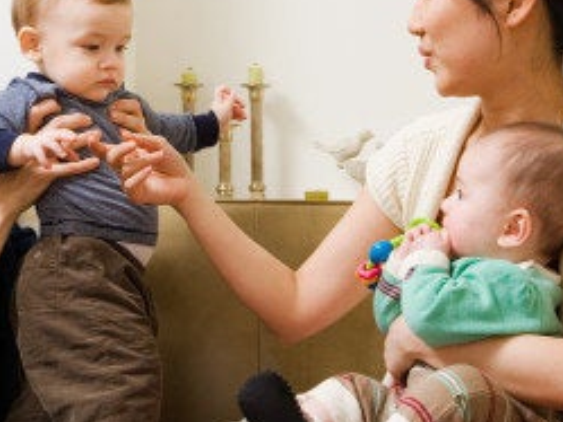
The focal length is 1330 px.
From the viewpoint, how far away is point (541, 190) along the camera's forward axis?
160cm

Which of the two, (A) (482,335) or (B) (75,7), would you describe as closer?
(A) (482,335)

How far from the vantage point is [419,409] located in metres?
1.49

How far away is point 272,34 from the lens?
10.3ft

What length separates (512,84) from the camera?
1751 millimetres

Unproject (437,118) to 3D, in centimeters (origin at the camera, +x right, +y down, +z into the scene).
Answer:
(22, -13, 191)

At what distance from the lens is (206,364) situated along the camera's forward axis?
2.33 metres

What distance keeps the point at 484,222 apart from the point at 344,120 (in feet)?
5.11

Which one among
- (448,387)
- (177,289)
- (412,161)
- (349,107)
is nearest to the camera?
(448,387)

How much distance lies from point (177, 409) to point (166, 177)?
1.78ft

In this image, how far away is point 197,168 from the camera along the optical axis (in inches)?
123

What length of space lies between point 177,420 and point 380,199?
0.65 metres

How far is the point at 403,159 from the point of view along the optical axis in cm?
189

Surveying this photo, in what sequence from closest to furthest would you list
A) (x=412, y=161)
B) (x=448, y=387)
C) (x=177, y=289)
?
(x=448, y=387) < (x=412, y=161) < (x=177, y=289)

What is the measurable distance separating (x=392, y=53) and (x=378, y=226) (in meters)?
1.27

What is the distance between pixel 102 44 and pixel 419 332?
2.46 feet

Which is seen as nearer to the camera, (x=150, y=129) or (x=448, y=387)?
(x=448, y=387)

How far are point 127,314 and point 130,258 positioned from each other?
10cm

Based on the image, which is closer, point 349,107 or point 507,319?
point 507,319

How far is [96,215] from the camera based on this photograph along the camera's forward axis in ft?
6.73

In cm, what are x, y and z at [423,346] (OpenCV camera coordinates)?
(17, 17, 163)

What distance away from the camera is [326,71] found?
124 inches

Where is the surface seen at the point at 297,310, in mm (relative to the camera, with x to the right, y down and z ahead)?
(23, 148, 1975)
